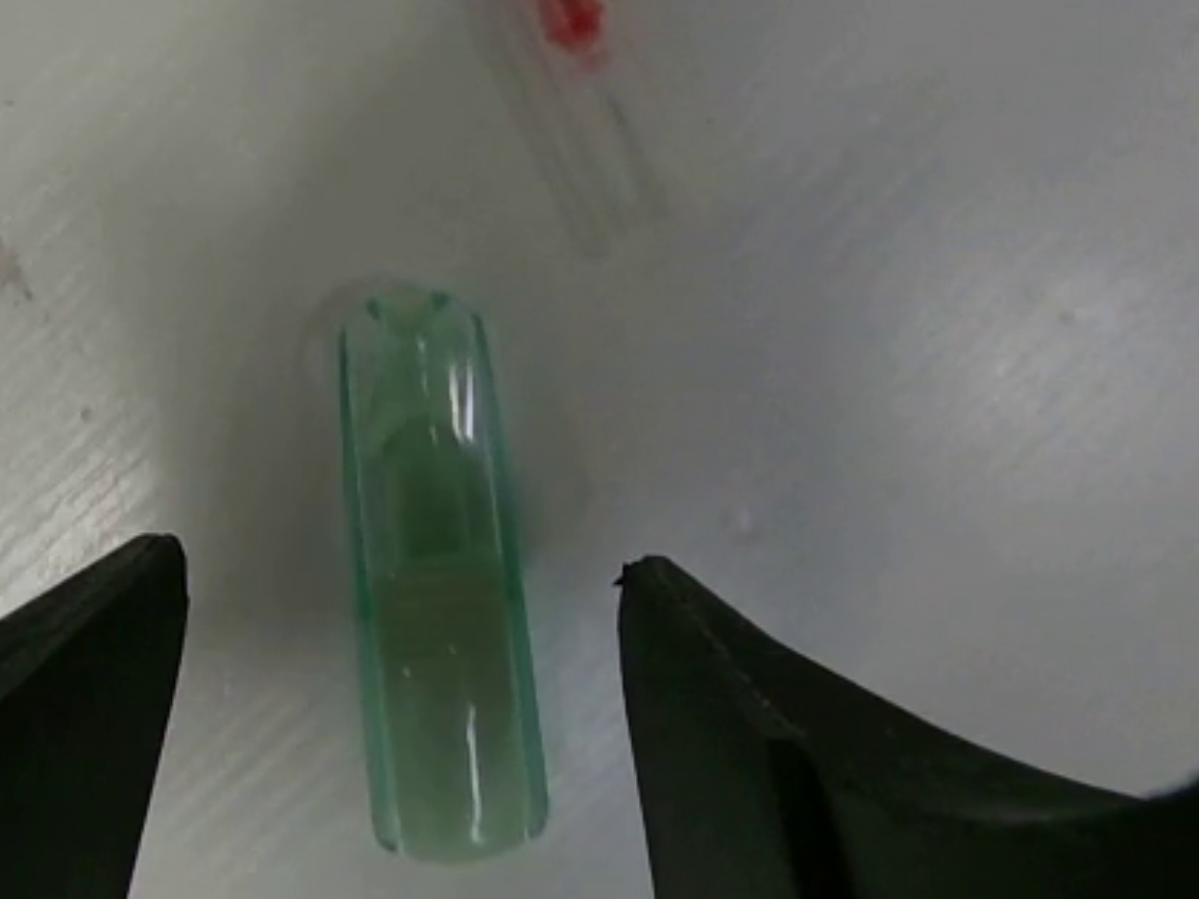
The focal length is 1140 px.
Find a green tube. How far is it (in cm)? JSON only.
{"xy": [442, 580], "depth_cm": 16.3}
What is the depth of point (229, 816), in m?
0.179
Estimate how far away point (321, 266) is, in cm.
15.9
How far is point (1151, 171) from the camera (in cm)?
15.9
